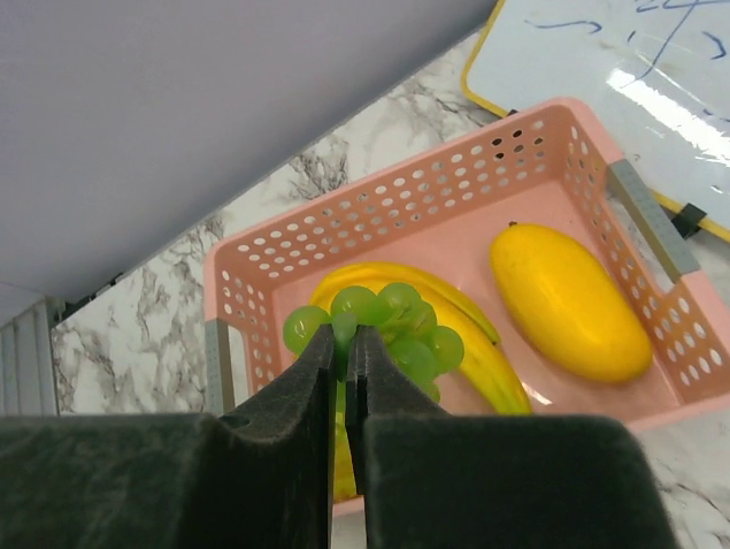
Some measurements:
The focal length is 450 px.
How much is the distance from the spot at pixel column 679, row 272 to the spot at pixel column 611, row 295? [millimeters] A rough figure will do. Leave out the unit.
44
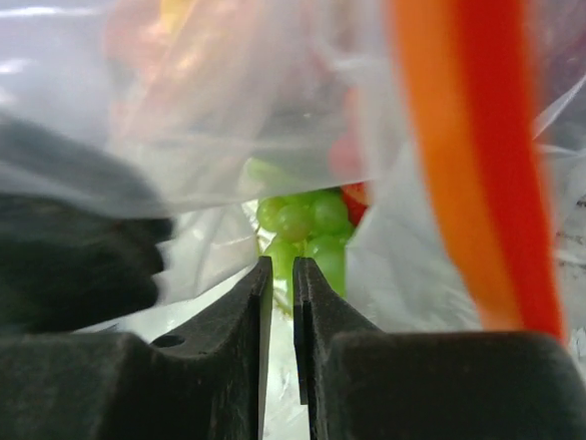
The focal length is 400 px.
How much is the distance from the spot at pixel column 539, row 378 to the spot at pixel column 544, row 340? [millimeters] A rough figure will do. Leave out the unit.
4
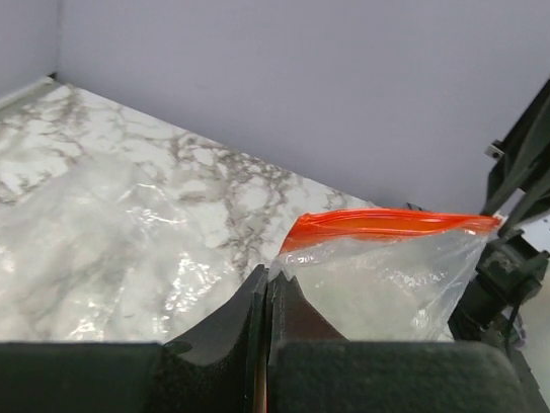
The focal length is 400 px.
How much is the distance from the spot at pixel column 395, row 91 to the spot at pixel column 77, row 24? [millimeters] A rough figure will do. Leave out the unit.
580
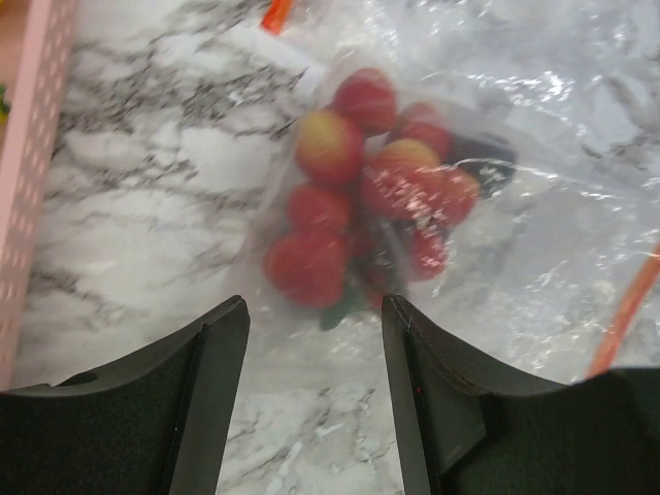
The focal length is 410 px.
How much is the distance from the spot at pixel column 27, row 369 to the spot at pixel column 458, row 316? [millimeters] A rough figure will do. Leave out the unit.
277
